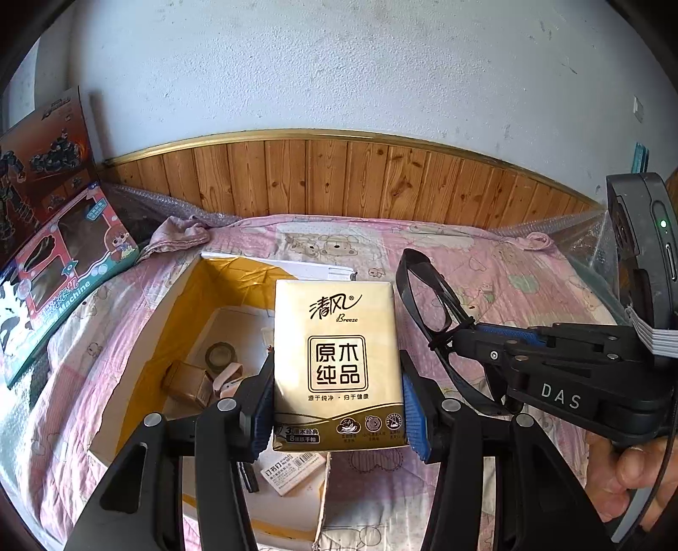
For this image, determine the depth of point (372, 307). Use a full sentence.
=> Point (372, 307) appears at a camera distance of 10.6 centimeters.
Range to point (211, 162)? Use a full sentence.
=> Point (211, 162) lies at roughly 50.9 centimeters from the camera.
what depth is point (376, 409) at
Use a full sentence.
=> The distance between the lens and point (376, 409) is 8.7 centimeters.
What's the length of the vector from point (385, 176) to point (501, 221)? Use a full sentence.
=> The Euclidean distance from point (385, 176) to point (501, 221) measures 37.8 centimeters.
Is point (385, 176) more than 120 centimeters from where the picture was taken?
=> No
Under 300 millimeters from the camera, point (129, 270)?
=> No
